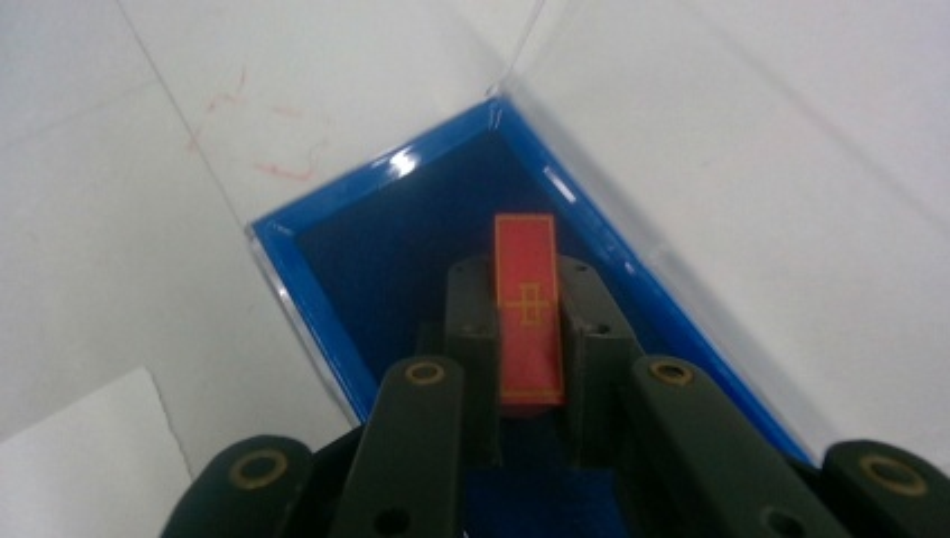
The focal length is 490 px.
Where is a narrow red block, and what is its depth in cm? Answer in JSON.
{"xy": [525, 252], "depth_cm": 9.2}
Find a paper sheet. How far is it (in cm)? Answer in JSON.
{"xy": [92, 471], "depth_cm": 12.2}
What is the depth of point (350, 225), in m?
0.132
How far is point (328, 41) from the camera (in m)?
0.175
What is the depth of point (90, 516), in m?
0.119
